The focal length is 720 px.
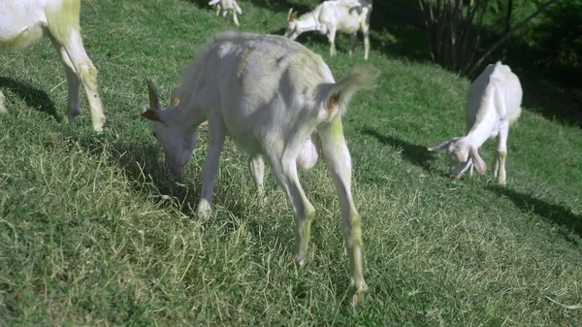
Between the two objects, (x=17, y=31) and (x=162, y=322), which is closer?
(x=162, y=322)

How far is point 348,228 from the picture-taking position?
4.79 meters

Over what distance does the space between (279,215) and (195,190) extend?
0.73 meters

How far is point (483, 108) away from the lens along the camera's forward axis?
10.4m

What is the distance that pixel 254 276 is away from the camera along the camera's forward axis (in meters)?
4.71

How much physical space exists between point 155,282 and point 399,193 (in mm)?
3561

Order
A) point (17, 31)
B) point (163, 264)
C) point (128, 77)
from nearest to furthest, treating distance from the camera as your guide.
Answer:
point (163, 264) → point (17, 31) → point (128, 77)

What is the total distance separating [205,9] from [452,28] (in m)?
6.28

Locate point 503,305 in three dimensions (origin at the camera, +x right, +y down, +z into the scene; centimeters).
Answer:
(155, 103, 525)

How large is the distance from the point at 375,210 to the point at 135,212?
2.14 metres

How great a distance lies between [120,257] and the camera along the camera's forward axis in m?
4.36

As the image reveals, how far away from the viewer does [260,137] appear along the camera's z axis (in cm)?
470

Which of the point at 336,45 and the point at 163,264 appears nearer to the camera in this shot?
the point at 163,264

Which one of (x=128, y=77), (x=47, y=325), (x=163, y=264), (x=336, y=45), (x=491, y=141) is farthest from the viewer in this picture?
(x=336, y=45)

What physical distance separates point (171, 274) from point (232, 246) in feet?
1.81

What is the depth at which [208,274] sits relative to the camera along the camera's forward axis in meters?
4.54

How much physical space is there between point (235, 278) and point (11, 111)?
313 centimetres

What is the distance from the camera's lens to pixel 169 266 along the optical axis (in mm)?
4367

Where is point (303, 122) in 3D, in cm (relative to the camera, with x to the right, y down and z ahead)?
(8, -26, 455)

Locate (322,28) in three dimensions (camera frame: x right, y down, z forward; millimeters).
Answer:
(737, -3150, 16844)

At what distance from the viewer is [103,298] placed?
393cm

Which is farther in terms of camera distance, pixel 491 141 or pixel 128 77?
pixel 491 141

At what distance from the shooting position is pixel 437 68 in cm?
1725
